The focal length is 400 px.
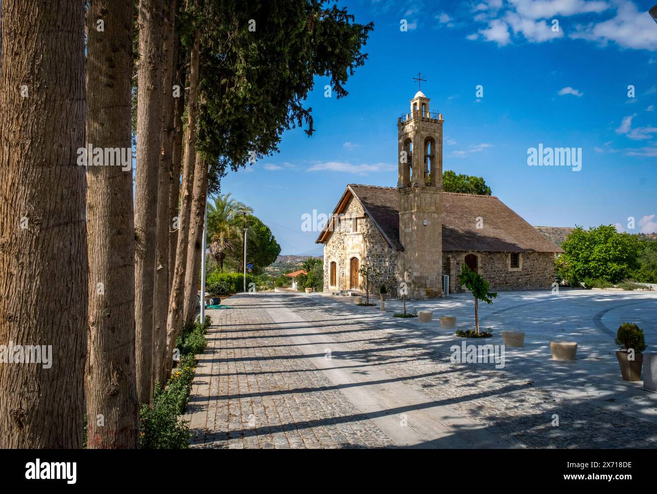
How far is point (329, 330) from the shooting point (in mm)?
15438

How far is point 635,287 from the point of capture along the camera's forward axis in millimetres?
30266

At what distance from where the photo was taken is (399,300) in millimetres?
26031

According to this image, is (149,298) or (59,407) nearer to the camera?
(59,407)

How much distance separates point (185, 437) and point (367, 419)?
2774mm

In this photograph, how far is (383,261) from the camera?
28.0 metres

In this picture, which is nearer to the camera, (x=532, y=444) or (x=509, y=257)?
(x=532, y=444)

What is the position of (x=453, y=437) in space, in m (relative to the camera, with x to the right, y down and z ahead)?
(1.74, 2.64, 5.57)

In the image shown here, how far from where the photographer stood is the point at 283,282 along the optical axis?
192ft

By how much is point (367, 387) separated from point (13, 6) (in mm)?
7598

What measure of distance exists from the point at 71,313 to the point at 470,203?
34521 millimetres

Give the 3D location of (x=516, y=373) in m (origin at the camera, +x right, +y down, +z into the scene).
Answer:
(4.18, 2.82, 8.91)

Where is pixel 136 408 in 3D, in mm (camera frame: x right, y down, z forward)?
(-1928, 1614, 4012)

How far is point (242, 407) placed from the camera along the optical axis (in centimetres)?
693

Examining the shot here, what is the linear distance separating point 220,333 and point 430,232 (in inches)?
601

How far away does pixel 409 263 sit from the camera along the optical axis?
2548 cm

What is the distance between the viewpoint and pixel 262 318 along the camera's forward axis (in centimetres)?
1878

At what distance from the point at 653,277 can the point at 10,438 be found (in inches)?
1609

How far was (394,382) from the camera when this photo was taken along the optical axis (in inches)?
330

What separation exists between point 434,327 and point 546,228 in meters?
34.1

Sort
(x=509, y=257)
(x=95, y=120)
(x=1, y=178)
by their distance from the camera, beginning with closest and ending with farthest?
(x=1, y=178) → (x=95, y=120) → (x=509, y=257)
